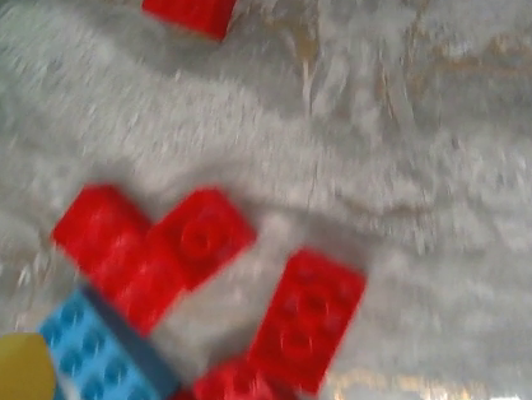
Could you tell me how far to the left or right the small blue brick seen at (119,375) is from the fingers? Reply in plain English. With respect to the gripper tips, the lateral displacement of the small blue brick seen at (119,375) is 0.075 m to the left.
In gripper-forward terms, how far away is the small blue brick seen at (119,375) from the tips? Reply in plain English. The fingertips would draw level with the small blue brick seen at (119,375) after a forward move of 0.086 m.
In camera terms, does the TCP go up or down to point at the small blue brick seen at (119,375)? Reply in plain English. As shown by the wrist cam, the gripper reaches the small blue brick seen at (119,375) in aim by moving down.
